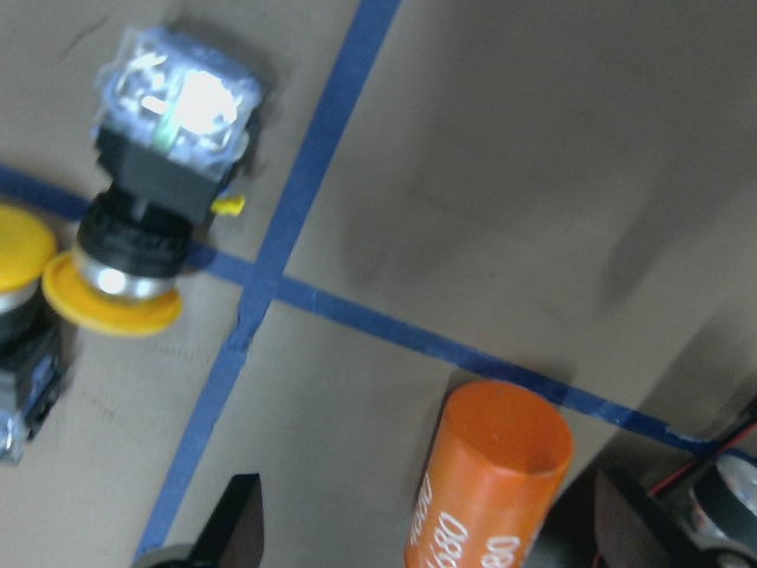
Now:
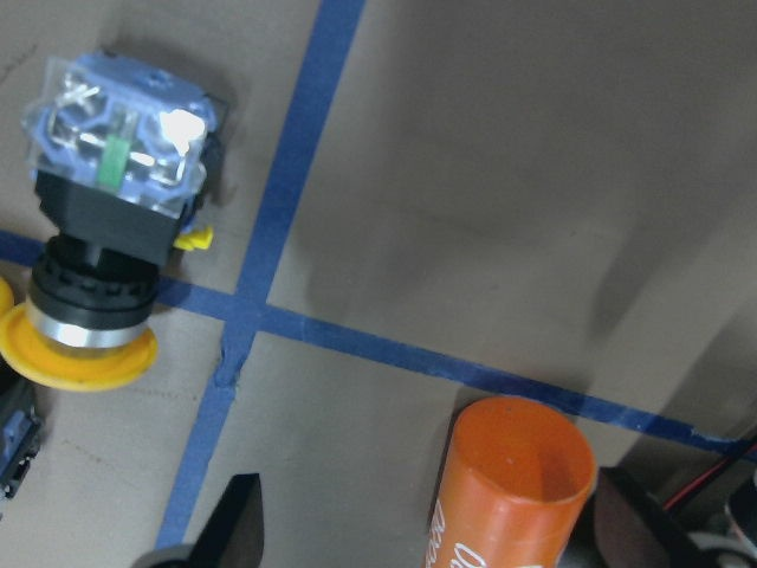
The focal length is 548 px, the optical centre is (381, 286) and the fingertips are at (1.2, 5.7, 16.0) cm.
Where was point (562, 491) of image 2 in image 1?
[542, 467]
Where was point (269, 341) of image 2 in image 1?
[282, 310]
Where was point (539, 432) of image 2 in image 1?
[525, 415]
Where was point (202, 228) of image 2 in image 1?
[236, 196]
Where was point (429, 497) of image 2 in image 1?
[417, 474]
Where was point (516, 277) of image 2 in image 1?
[512, 267]
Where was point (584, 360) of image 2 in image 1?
[570, 351]
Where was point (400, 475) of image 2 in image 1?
[392, 450]
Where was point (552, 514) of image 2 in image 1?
[532, 486]
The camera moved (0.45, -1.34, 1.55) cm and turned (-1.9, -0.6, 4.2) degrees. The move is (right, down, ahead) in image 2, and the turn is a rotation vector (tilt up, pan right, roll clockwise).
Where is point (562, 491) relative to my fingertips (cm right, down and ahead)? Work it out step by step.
In image 1: (542, 467)
Lens distortion: small
With the camera's turn undone = (542, 467) rotated by (1.9, 0.6, -4.2) degrees = (559, 435)
Disparity in y = 435 - 491 = -56 px
Pixels from centre = 435 - 286 = 149 px
Depth = (focal length * move down - pixels from centre * move ahead) / disparity = (548 * (-1.34) - 149 * 1.55) / (-56) = (-734.32 - 230.95) / (-56) = -965.27 / (-56) = 17.2 cm
Right of the camera = (x - centre x) * depth / focal length = (562 - 381) * 17.2 / 548 = 5.7 cm
Down from the camera = (y - centre y) * depth / focal length = (491 - 286) * 17.2 / 548 = 6.4 cm
Offset = (right, down, depth) - fingertips = (5.7, 6.4, 17.2) - (1.2, 5.7, 16.0) = (4.5, 0.7, 1.2) cm
Would closing now pinch that exact spot? maybe
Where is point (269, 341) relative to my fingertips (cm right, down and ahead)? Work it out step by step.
In image 1: (282, 310)
Lens distortion: small
With the camera's turn undone = (282, 310) rotated by (1.9, 0.6, -4.2) degrees = (289, 299)
Disparity in y = 299 - 341 = -42 px
Pixels from centre = 299 - 286 = 13 px
Depth = (focal length * move down - pixels from centre * move ahead) / disparity = (548 * (-1.34) - 13 * 1.55) / (-42) = (-734.32 - 20.15) / (-42) = -754.47 / (-42) = 18.0 cm
Right of the camera = (x - centre x) * depth / focal length = (269 - 381) * 18.0 / 548 = -3.7 cm
Down from the camera = (y - centre y) * depth / focal length = (341 - 286) * 18.0 / 548 = 1.8 cm
Offset = (right, down, depth) - fingertips = (-3.7, 1.8, 18.0) - (1.2, 5.7, 16.0) = (-4.9, -3.9, 2.0) cm
Would closing now pinch that exact spot? no
